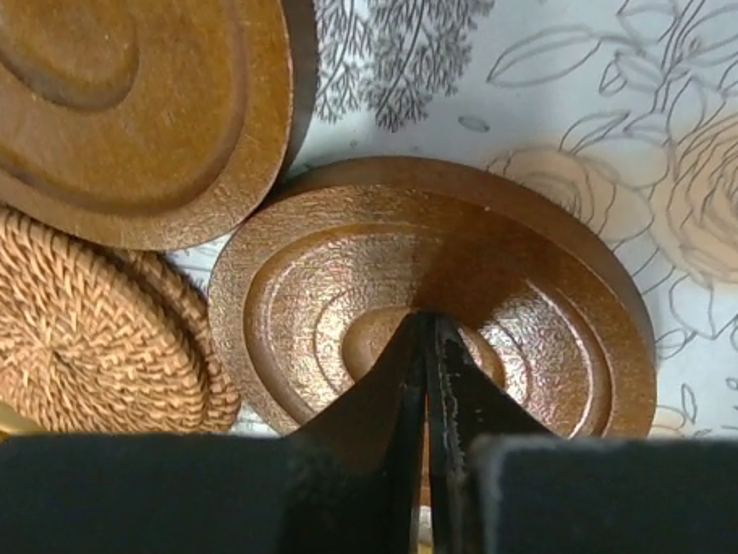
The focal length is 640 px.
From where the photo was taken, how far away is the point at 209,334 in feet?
0.593

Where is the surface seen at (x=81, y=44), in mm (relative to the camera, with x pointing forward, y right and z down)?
(129, -57, -46)

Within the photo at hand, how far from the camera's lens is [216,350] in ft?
0.606

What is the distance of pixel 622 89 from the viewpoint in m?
0.104

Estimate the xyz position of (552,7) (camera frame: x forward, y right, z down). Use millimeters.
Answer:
(100, 30, -45)

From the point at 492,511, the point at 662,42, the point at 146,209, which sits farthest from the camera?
the point at 146,209

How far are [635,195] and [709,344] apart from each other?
41 mm

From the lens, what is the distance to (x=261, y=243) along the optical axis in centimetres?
14.1

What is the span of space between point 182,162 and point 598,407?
106 mm

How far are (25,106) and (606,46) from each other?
0.403 ft

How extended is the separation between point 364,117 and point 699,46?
6.2cm

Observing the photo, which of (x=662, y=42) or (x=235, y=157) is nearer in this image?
(x=662, y=42)

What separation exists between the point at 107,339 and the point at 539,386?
0.119 m

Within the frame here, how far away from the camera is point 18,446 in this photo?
0.116 ft

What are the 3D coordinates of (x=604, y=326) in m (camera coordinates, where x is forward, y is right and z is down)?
(0.126, 0.048, 0.010)

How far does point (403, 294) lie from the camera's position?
0.453ft

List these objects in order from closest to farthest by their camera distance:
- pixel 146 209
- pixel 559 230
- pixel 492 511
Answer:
1. pixel 492 511
2. pixel 559 230
3. pixel 146 209

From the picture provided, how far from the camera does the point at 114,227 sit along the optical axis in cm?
15.7

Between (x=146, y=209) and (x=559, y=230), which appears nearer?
(x=559, y=230)

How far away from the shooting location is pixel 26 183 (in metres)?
0.157

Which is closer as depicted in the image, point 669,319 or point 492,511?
point 492,511

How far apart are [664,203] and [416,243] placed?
49mm

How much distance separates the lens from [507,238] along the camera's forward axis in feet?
0.396
